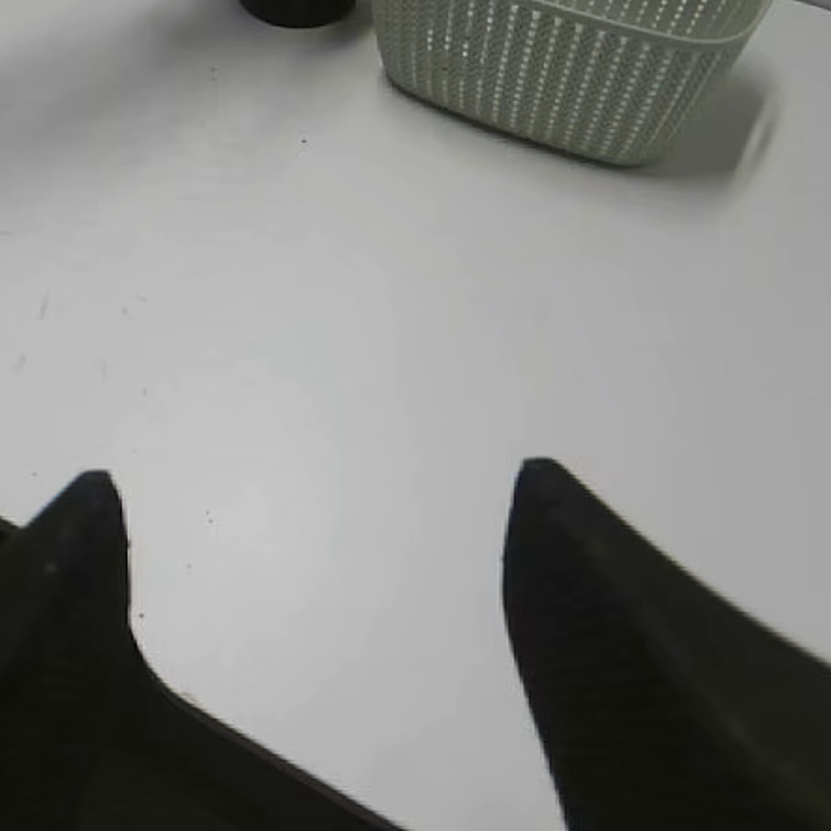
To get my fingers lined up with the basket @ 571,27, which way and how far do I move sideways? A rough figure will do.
right 13 centimeters
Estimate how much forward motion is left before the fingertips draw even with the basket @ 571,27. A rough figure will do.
approximately 37 centimeters
